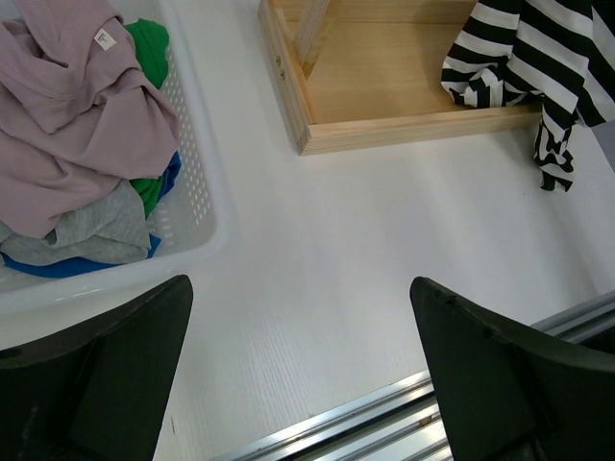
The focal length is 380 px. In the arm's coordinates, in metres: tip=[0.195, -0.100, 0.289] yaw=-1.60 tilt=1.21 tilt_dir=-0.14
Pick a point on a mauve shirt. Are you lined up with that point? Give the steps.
Mauve shirt: at (86, 124)
Spot straight below the gripper: (229, 331)
Error right in the picture ≈ -0.136 m
Error up in the picture ≈ 0.144 m
Picture right, in the arm's axes = (cos(yaw), sin(yaw)) = (cos(-1.60), sin(-1.60)) = (-0.029, -1.000)
Picture up, in the arm's axes = (-sin(yaw), cos(yaw)) = (1.000, -0.029)
Move = error right × picture right + error up × picture up = -0.136 × (-0.029, -1.000) + 0.144 × (1.000, -0.029) = (0.148, 0.132) m
Goal = tip + move = (0.195, -0.100) + (0.148, 0.132) = (0.343, 0.032) m
Length of the move = √(0.148² + 0.132²) = 0.198 m
Lined up (within 0.02 m)? 0.198 ≥ 0.02, so no
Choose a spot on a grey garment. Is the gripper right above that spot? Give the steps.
Grey garment: at (106, 230)
Spot straight below the gripper: (229, 331)
Error right in the picture ≈ -0.122 m
Error up in the picture ≈ 0.077 m
Picture right, in the arm's axes = (cos(yaw), sin(yaw)) = (cos(-1.60), sin(-1.60)) = (-0.029, -1.000)
Picture up, in the arm's axes = (-sin(yaw), cos(yaw)) = (1.000, -0.029)
Move = error right × picture right + error up × picture up = -0.122 × (-0.029, -1.000) + 0.077 × (1.000, -0.029) = (0.081, 0.120) m
Goal = tip + move = (0.195, -0.100) + (0.081, 0.120) = (0.276, 0.020) m
Length of the move = √(0.081² + 0.120²) = 0.145 m
Lined up (within 0.02 m)? 0.145 ≥ 0.02, so no
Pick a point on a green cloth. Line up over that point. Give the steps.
Green cloth: at (150, 36)
Spot straight below the gripper: (229, 331)
Error right in the picture ≈ -0.110 m
Error up in the picture ≈ 0.270 m
Picture right, in the arm's axes = (cos(yaw), sin(yaw)) = (cos(-1.60), sin(-1.60)) = (-0.029, -1.000)
Picture up, in the arm's axes = (-sin(yaw), cos(yaw)) = (1.000, -0.029)
Move = error right × picture right + error up × picture up = -0.110 × (-0.029, -1.000) + 0.270 × (1.000, -0.029) = (0.273, 0.102) m
Goal = tip + move = (0.195, -0.100) + (0.273, 0.102) = (0.468, 0.002) m
Length of the move = √(0.273² + 0.102²) = 0.291 m
Lined up to begin with (within 0.02 m)? 0.291 ≥ 0.02, so no
